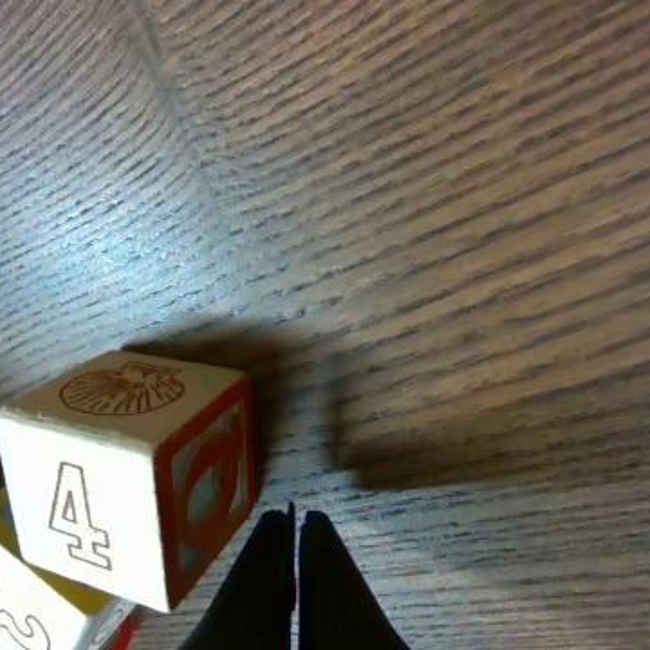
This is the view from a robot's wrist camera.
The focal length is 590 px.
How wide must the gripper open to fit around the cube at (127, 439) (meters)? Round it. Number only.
0.04

